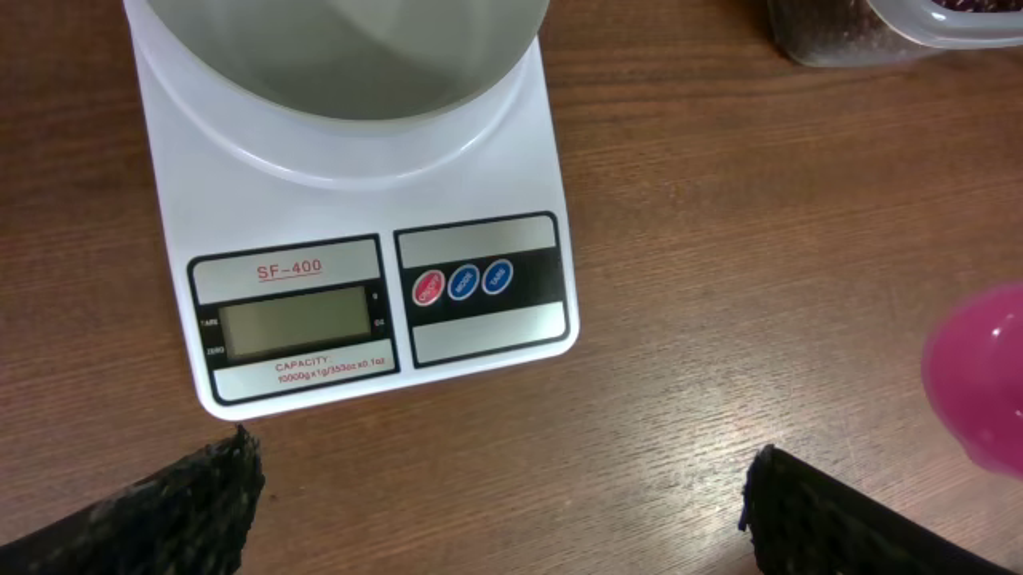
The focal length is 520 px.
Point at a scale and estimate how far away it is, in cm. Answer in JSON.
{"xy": [368, 233], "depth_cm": 20.1}
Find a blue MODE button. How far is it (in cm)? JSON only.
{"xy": [499, 272], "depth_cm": 21.7}
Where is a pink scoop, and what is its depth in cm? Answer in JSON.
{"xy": [975, 348], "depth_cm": 11.7}
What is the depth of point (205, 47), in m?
0.155
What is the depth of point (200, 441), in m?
0.202
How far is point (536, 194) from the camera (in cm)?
21.9
